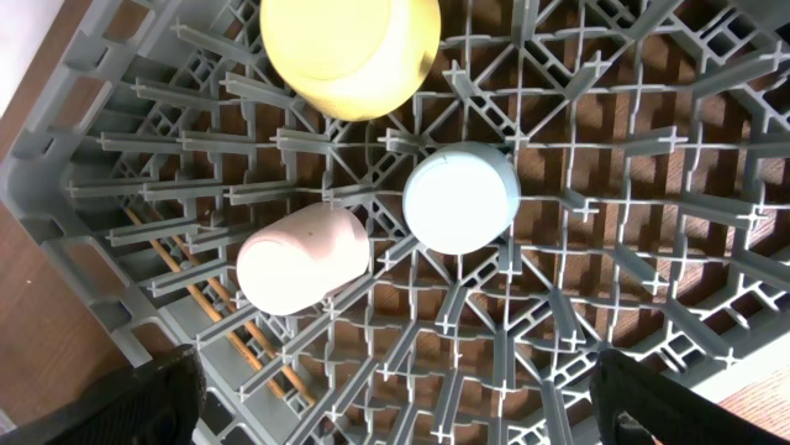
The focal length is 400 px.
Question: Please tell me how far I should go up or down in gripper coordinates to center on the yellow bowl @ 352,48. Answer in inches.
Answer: Up by 2.6 inches

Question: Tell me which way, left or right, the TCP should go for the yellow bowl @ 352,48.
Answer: Left

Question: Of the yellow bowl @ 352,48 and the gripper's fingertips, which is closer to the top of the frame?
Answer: The yellow bowl @ 352,48

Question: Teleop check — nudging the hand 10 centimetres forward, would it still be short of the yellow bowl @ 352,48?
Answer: Yes

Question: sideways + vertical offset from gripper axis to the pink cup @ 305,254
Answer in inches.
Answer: Left by 2.2 inches; down by 2.1 inches

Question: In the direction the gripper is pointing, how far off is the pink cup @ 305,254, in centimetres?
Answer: 14.9 centimetres

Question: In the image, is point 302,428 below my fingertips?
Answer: Yes

